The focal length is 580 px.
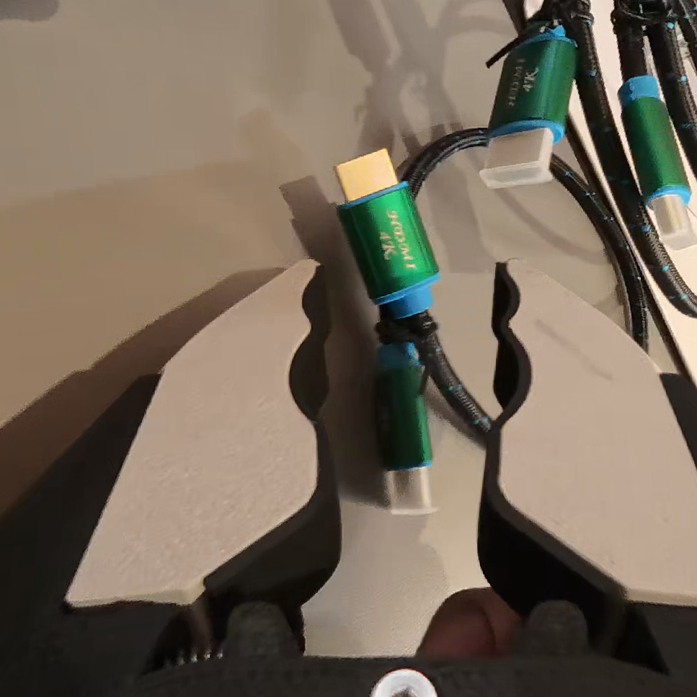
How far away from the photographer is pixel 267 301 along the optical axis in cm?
11.4

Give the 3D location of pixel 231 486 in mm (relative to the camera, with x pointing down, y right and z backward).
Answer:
(17, -14, -78)

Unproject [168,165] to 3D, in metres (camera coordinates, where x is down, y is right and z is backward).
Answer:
(-0.046, -0.043, -0.147)

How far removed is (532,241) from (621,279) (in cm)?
5.6

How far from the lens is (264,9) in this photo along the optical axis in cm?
17.3

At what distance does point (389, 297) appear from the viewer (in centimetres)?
14.7

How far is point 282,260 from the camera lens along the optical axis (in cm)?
15.7

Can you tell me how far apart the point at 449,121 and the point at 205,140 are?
9.6 centimetres

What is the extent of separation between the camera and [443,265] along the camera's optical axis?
0.187 m

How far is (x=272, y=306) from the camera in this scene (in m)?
0.112

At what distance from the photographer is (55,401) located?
0.407 ft

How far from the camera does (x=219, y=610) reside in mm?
69

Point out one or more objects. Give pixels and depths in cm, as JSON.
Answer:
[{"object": "green plug", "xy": [388, 239], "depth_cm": 14.3}, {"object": "table", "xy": [24, 100], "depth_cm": 13.3}]
